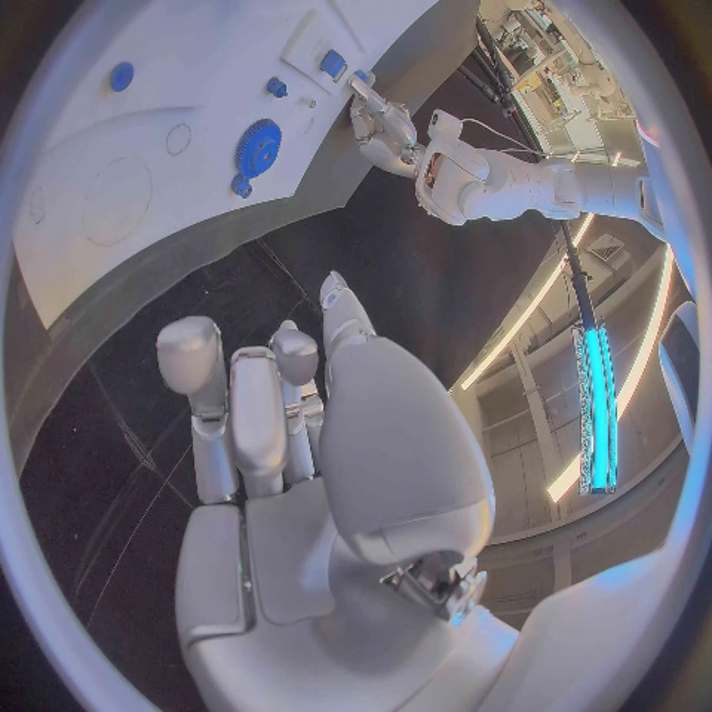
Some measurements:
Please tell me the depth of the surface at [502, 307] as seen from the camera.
About 100 centimeters.

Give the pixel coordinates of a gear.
[260, 143]

